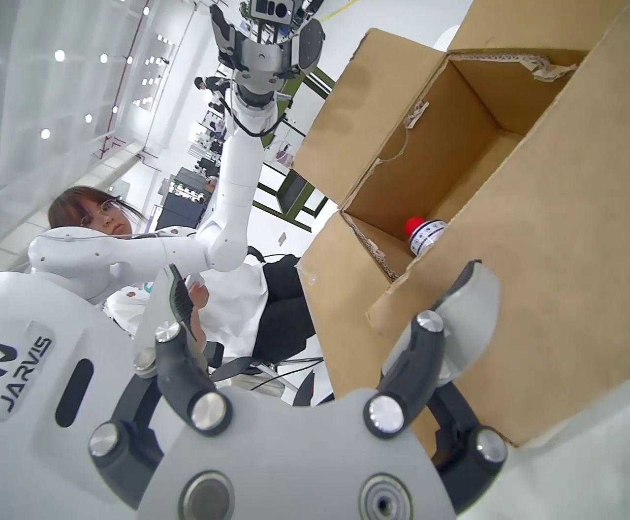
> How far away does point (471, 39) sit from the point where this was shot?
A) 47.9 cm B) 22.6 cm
B
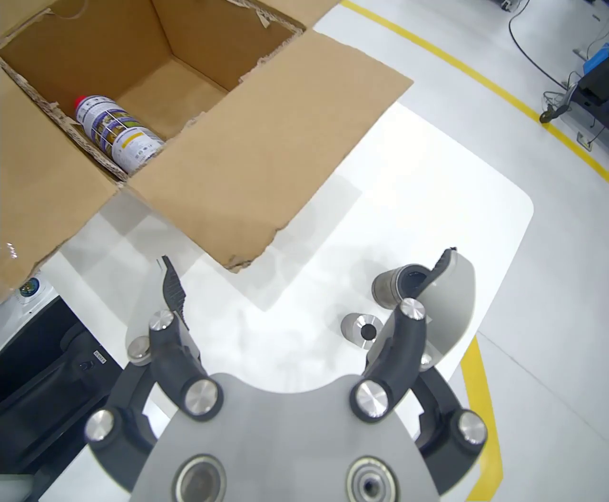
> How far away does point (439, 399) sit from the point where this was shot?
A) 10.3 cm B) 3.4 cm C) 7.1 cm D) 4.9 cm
C
